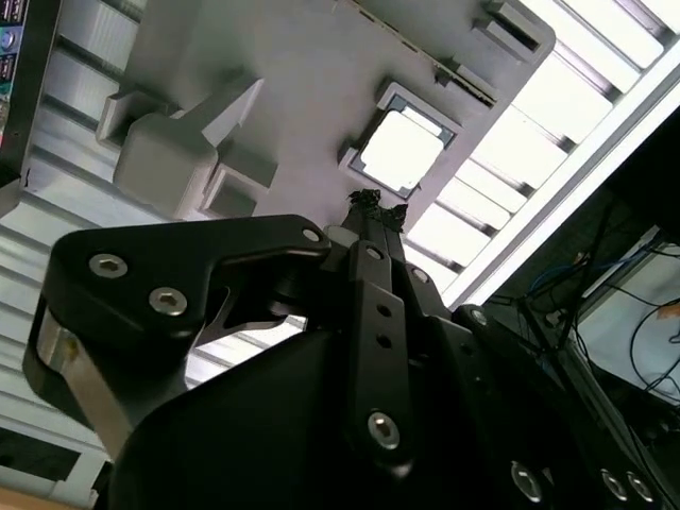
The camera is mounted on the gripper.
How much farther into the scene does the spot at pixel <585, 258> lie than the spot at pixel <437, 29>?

Around 0.967 meters, I think.

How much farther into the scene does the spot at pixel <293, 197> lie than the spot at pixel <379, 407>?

Around 0.236 meters, I think.

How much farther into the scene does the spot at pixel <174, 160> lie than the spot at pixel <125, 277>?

Around 0.071 meters, I think.

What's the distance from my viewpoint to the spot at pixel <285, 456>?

0.061 meters.

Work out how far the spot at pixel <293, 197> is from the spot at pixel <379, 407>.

Just about 0.248 meters.

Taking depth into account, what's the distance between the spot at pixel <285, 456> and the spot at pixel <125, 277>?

Estimated: 0.041 meters.

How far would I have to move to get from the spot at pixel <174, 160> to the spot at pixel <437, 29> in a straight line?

I get 0.183 meters.

